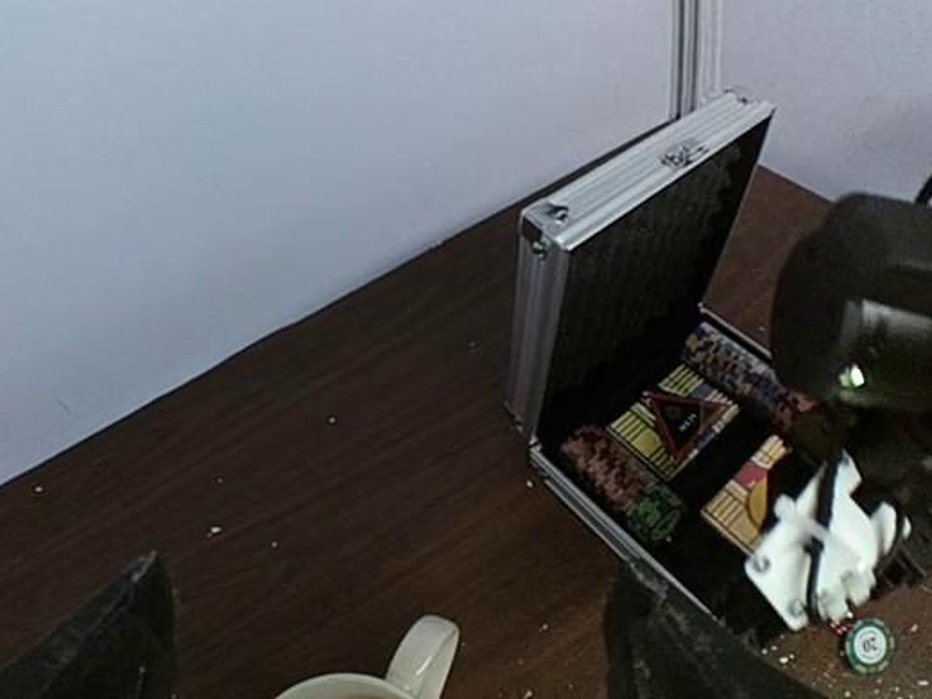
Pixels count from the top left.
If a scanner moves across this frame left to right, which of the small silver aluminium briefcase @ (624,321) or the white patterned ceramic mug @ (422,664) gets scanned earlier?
the white patterned ceramic mug
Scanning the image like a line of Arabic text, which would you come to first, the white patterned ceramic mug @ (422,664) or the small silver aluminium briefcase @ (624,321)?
the small silver aluminium briefcase
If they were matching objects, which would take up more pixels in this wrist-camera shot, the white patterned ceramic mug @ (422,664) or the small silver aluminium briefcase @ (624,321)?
the white patterned ceramic mug
